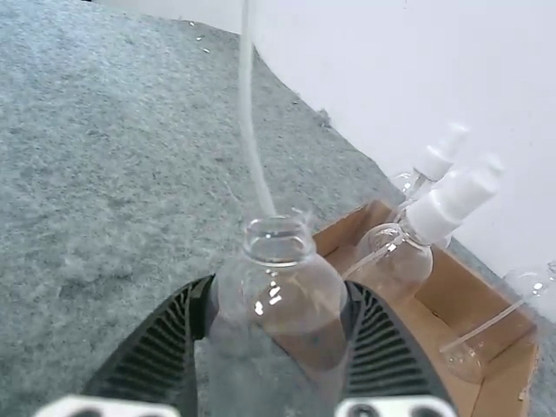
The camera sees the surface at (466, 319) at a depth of 29 centimeters.
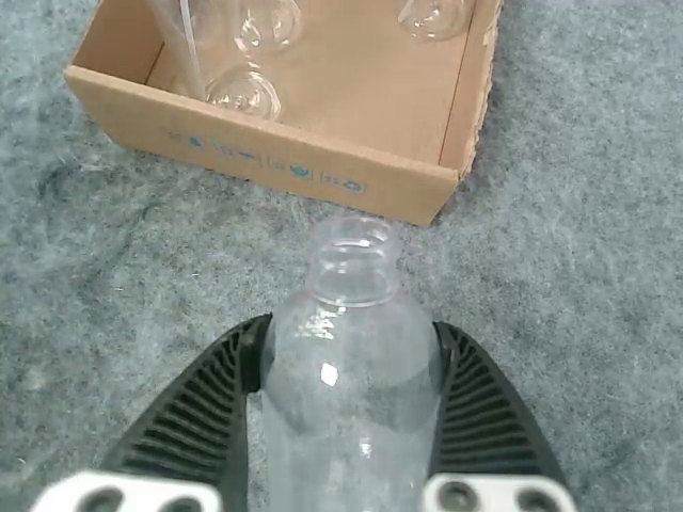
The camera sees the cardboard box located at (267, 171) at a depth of 21 centimeters.
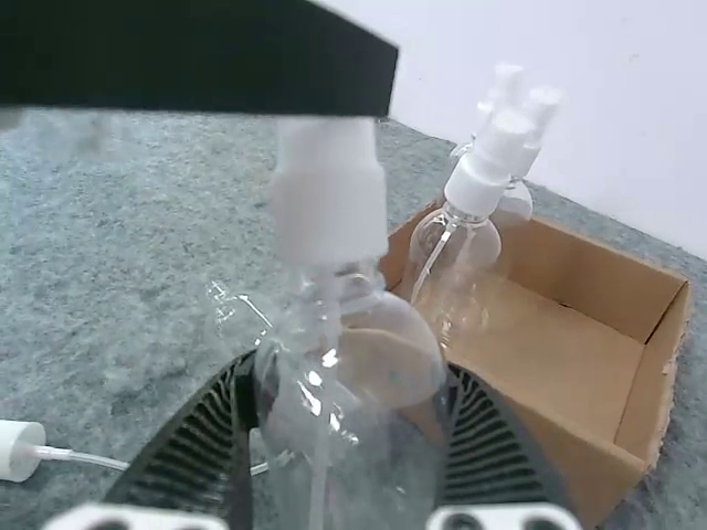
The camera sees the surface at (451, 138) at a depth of 57 centimeters.
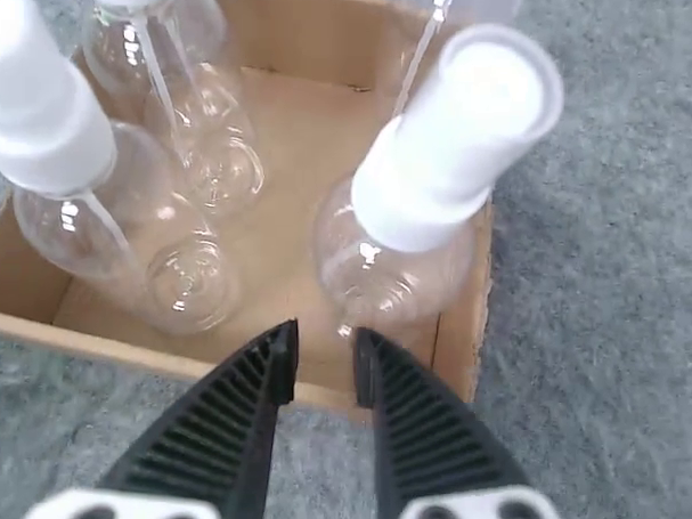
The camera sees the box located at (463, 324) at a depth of 17 centimeters.
